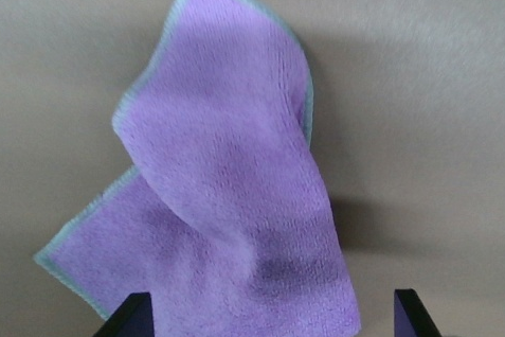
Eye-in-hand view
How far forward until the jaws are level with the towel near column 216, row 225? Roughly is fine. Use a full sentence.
The towel near column 216, row 225 lies ahead of the gripper tips, along the gripper axis, by 0.05 m.
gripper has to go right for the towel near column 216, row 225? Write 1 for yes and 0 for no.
0
